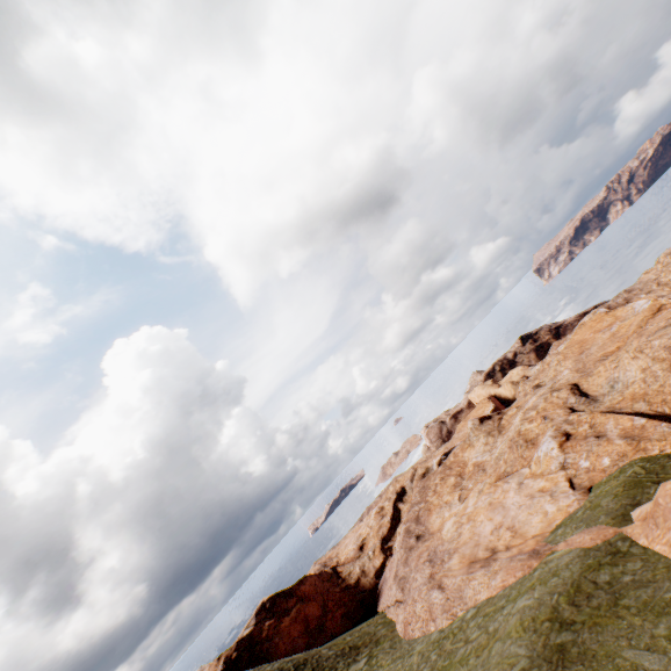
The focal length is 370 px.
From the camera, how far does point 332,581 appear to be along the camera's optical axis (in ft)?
165

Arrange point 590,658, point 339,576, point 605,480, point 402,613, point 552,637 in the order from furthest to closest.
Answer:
point 339,576
point 402,613
point 605,480
point 552,637
point 590,658

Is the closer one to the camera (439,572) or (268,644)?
(439,572)

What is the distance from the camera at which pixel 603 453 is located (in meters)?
24.0

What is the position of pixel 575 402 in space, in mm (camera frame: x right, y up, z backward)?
(20065, -5631, -31592)

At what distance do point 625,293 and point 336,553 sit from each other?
64413 millimetres

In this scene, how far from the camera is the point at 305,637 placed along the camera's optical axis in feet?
126

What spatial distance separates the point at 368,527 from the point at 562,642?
57082 mm

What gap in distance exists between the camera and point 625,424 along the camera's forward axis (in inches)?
965

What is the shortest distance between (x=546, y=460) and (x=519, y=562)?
986 cm

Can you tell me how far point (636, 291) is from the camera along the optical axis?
5616 cm

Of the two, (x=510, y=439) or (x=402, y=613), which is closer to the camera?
(x=402, y=613)

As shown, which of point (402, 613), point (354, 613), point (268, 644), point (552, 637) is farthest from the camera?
point (354, 613)

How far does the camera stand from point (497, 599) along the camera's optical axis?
18.7 meters

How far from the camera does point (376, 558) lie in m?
51.0

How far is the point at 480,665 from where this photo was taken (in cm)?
1408

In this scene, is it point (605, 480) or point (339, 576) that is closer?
point (605, 480)

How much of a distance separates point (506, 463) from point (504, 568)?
626 inches

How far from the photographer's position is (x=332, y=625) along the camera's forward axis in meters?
40.7

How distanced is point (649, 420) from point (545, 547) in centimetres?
1059

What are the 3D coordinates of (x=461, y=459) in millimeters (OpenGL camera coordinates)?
(16638, -16420, -49572)

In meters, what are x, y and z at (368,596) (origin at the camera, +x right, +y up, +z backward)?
(3.94, -31.30, -44.69)

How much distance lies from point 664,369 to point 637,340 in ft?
12.4
